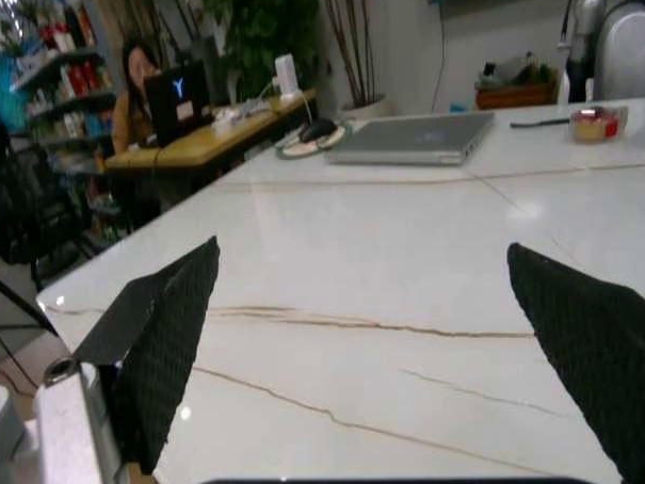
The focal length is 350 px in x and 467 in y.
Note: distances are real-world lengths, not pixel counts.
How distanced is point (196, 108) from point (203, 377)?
164.2cm

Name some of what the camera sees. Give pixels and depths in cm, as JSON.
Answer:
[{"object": "tabletop", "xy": [393, 289], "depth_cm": 36.5}]

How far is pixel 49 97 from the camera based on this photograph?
2892mm

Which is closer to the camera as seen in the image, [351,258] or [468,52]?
[351,258]

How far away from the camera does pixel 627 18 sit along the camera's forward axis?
24.11 inches

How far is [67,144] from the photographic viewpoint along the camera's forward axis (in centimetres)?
291.0

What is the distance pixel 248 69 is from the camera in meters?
2.535

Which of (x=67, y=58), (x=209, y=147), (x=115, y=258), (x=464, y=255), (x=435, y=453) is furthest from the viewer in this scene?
(x=67, y=58)

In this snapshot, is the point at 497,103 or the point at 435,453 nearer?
the point at 435,453

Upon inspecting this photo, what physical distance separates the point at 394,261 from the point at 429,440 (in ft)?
0.621

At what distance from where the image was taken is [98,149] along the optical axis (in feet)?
8.284

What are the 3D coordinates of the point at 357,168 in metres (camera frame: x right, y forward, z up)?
(0.069, 0.664, 0.105)

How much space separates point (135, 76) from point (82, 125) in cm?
93.5

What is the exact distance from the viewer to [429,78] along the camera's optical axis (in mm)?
2435

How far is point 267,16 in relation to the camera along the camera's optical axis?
239.1cm

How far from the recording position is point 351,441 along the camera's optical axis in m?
0.249

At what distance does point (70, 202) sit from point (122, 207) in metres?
1.115

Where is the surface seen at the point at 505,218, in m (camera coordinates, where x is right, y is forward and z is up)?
(0.220, 0.407, 0.021)
